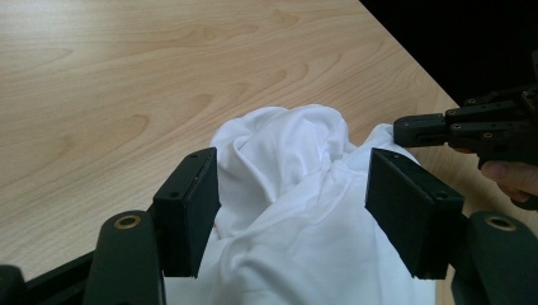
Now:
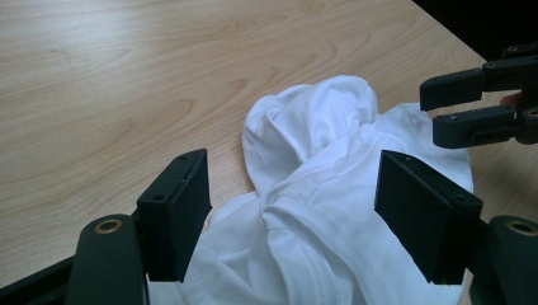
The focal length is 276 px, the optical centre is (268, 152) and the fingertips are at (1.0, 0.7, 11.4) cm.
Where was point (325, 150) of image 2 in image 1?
[296, 189]
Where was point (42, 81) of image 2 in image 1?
out of view
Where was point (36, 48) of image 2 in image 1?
out of view
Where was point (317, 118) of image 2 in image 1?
[289, 152]
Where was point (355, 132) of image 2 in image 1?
[327, 169]
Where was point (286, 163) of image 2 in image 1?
[253, 198]
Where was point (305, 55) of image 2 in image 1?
[275, 71]
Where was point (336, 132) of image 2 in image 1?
[308, 169]
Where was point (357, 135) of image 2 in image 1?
[329, 172]
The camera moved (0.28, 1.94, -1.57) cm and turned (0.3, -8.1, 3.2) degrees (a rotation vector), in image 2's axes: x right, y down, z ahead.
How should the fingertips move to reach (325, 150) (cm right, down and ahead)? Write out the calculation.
In image 1: (296, 189)
Lens distortion: small
Without the rotation = (296, 189) rotated by (-0.3, 8.1, -3.2) degrees = (338, 189)
Disparity in y = 189 - 150 = 39 px
Pixels from centre = 189 - 152 = 37 px
Depth = (focal length * move down - pixels from centre * move ahead) / disparity = (276 * 1.94 - 37 * (-1.57)) / 39 = (535.44 - (-58.09)) / 39 = 593.53 / 39 = 15.2 cm
Right of the camera = (x - centre x) * depth / focal length = (325 - 268) * 15.2 / 276 = 3.1 cm
Down from the camera = (y - centre y) * depth / focal length = (150 - 152) * 15.2 / 276 = -0.1 cm
Offset = (right, down, depth) - fingertips = (3.1, -0.1, 15.2) - (1.0, 0.7, 11.4) = (2.1, -0.8, 3.8) cm
If I closed now, would that point be between the fingertips? no
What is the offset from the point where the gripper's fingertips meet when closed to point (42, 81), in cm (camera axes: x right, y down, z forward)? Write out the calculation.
In image 1: out of view, so can't triangulate
Estimated depth ~ 17.4 cm
Right of the camera ~ -14.4 cm
Down from the camera ~ -4.5 cm
Offset = (right, down, depth) - fingertips = (-14.4, -4.5, 17.4) - (1.0, 0.7, 11.4) = (-15.4, -5.2, 6.0) cm
If I closed now, would that point be between the fingertips? no
